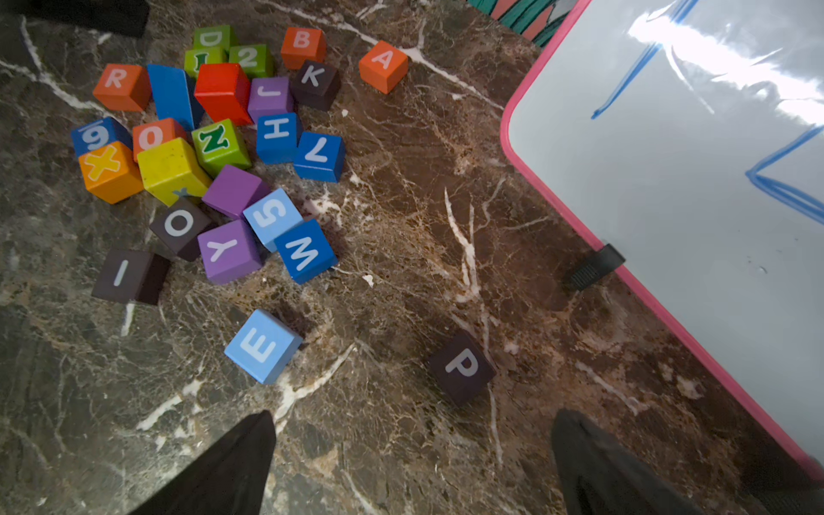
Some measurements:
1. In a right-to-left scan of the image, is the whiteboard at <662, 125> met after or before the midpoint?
before
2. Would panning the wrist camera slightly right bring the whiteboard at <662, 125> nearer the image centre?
yes
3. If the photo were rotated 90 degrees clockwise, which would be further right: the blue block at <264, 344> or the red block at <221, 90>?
the red block
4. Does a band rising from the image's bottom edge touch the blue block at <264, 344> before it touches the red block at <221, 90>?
yes
